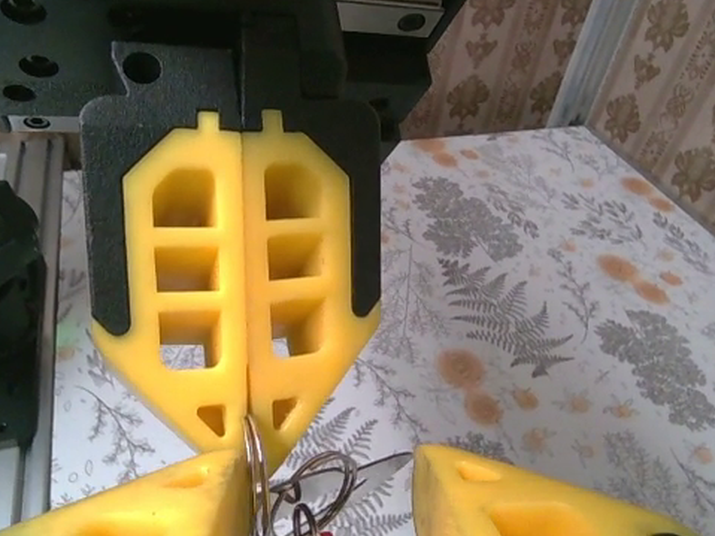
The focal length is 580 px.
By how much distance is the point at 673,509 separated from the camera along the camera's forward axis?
43.0 centimetres

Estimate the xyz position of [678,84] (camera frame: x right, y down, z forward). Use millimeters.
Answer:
(408, -234, 754)

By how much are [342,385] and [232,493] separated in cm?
40.1

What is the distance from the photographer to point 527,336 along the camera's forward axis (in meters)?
0.54

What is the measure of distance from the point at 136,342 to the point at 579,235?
634mm

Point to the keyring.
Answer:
(250, 445)

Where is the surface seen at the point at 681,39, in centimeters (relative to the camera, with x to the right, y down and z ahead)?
(40.5, -28.6, 73.9)

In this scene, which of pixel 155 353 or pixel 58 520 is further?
pixel 155 353

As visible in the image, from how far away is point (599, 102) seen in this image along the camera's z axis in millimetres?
882

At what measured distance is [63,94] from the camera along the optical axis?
115 mm

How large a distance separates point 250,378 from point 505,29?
2.623ft

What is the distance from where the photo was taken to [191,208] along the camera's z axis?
0.10 m

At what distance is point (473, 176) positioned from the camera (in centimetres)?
72.4

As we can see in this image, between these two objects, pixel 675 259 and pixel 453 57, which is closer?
pixel 675 259

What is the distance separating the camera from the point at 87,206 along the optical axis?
0.296 ft

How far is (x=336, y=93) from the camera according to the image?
0.345ft

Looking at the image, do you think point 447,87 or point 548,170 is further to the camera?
point 447,87

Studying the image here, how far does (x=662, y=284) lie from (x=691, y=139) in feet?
0.81
